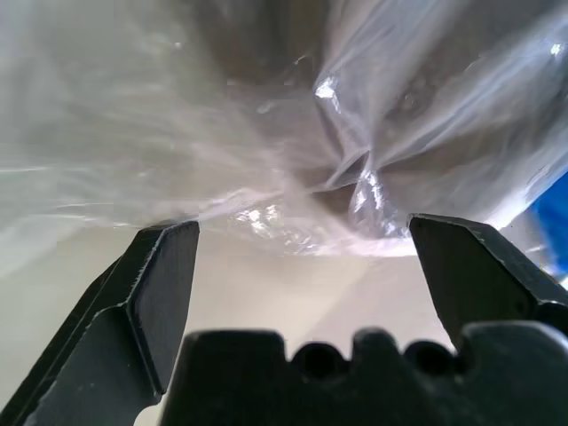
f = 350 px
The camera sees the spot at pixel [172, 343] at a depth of 77 millimetres.
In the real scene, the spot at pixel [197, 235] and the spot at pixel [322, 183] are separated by 47 millimetres, point to point.
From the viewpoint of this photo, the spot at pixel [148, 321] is 65 millimetres away.
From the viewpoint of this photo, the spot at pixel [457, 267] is 80 millimetres away.
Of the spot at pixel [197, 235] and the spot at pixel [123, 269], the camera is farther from the spot at pixel [197, 235].
